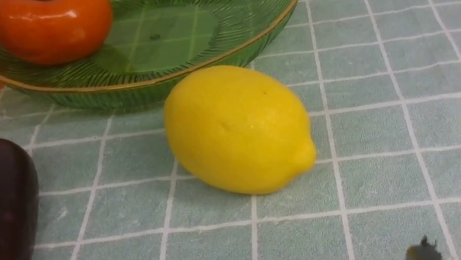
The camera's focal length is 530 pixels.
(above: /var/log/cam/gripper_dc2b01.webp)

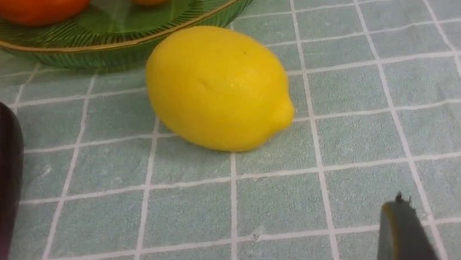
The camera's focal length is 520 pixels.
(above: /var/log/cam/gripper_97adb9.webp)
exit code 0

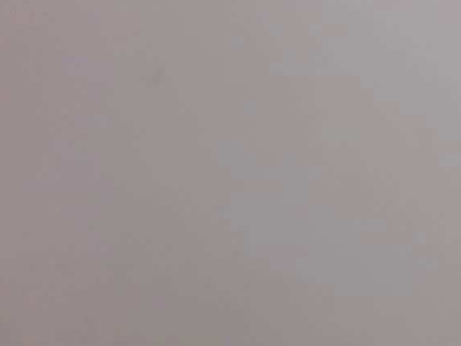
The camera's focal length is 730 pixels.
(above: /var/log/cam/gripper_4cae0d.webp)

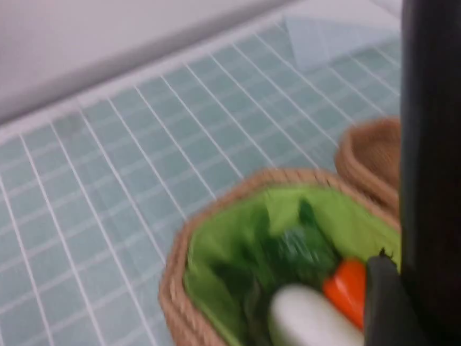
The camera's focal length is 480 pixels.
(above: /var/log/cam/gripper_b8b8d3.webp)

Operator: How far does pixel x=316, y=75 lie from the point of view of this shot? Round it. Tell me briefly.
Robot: 68 cm.
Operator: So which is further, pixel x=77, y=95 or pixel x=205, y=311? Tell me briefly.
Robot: Pixel x=77, y=95, I'd say.
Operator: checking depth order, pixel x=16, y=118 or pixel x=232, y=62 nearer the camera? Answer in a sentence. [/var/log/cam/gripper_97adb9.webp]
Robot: Pixel x=232, y=62 sits closer.
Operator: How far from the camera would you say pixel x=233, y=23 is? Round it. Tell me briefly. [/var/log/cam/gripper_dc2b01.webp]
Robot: 45 cm or so.
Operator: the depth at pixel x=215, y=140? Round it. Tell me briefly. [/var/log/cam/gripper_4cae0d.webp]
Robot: Maybe 62 cm.
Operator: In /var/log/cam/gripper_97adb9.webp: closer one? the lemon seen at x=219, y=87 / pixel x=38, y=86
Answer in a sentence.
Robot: The closer one is the lemon seen at x=219, y=87.
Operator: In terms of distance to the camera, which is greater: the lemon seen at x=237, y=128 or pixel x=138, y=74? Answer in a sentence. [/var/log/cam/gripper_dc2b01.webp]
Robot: My answer is pixel x=138, y=74.
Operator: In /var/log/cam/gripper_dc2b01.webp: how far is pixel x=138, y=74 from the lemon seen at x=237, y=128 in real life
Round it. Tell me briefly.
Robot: Best guess: 18 cm.
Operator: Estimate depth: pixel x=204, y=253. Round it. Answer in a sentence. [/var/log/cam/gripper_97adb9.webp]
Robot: I'd estimate 26 cm.
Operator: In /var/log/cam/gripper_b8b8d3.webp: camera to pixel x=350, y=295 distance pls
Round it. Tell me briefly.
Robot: 37 cm, roughly.
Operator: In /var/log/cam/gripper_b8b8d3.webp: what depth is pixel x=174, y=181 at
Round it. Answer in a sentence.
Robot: Its depth is about 57 cm.
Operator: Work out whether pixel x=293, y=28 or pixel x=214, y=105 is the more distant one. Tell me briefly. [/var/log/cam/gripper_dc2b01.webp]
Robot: Pixel x=293, y=28, by depth.
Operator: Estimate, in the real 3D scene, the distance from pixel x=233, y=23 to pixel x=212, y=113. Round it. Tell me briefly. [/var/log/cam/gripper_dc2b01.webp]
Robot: ~20 cm
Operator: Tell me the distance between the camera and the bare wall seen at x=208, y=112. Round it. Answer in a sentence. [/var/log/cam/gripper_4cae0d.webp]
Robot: It's about 61 cm away.
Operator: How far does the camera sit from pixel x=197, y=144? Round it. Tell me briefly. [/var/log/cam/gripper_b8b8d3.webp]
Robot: 62 cm or so.
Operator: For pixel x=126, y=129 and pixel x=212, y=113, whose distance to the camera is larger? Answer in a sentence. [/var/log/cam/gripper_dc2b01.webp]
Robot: I'd go with pixel x=126, y=129.
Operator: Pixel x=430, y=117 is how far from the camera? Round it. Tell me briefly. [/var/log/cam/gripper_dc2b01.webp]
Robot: Depth: 32 cm.
